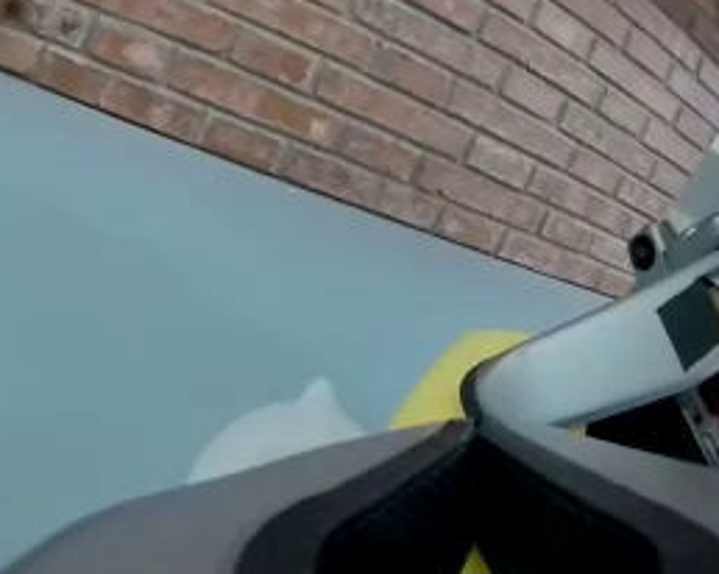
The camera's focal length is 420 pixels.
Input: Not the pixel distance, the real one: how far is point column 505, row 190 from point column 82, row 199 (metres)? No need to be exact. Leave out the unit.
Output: 0.55
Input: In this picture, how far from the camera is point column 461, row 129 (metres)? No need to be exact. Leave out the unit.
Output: 0.57
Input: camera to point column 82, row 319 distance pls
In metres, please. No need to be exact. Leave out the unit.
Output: 0.20
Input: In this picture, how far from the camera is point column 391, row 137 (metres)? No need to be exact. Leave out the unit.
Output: 0.56
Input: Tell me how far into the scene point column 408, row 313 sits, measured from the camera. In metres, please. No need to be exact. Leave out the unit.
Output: 0.36
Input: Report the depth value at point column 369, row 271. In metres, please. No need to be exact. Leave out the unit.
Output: 0.41
